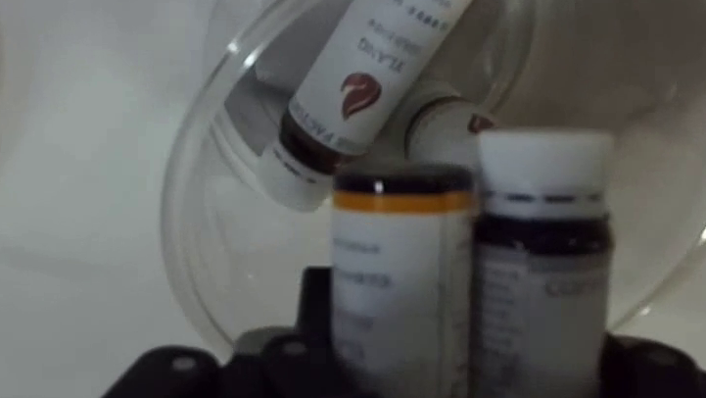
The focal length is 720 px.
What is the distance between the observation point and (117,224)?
8.46 inches

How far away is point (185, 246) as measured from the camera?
0.736 feet

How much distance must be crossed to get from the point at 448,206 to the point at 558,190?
0.019m

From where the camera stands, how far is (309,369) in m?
0.118

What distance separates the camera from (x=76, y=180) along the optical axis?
0.203m

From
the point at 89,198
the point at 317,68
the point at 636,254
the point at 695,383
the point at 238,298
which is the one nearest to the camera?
the point at 695,383

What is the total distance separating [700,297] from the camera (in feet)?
0.978

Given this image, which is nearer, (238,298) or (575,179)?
(575,179)

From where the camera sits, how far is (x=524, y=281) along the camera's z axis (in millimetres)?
125

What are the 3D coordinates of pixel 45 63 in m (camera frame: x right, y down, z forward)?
(-0.079, -0.035, 0.180)

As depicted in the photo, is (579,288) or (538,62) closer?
(579,288)

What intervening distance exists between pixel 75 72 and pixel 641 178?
0.183 metres

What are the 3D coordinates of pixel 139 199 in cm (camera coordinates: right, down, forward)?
(-6.4, 0.0, 21.1)

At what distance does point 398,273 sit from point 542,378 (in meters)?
0.031

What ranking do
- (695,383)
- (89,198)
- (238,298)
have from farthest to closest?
(238,298) → (89,198) → (695,383)

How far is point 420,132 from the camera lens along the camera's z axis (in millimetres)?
189

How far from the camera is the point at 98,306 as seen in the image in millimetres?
233

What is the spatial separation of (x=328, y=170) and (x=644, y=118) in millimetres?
107

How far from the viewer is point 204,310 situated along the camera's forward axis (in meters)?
0.243

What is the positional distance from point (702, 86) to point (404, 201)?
15.1 cm

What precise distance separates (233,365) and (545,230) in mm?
59

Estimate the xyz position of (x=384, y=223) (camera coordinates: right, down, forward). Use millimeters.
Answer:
(5, 4, 124)

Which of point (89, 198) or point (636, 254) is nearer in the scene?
point (89, 198)
